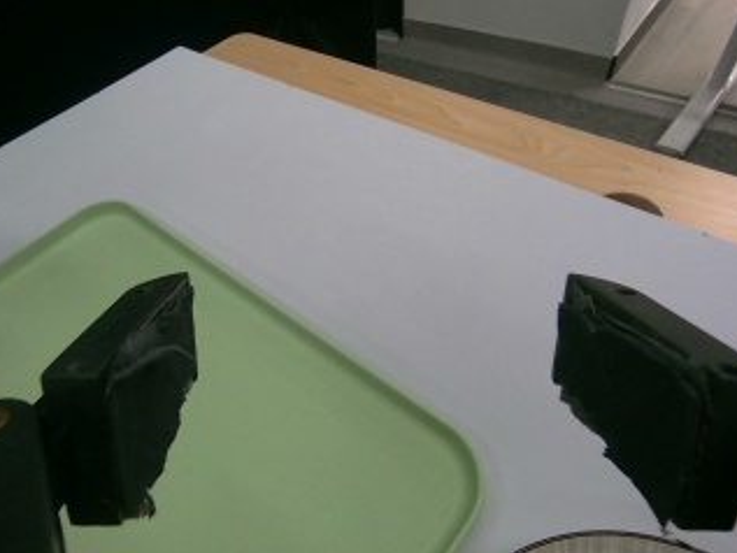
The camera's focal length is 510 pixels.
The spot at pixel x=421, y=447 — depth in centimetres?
~27.3 cm.

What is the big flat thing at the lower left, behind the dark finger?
It is a green tray with a raised rim and a rounded corner.

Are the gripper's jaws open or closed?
Wide open.

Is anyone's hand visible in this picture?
No, none is visible.

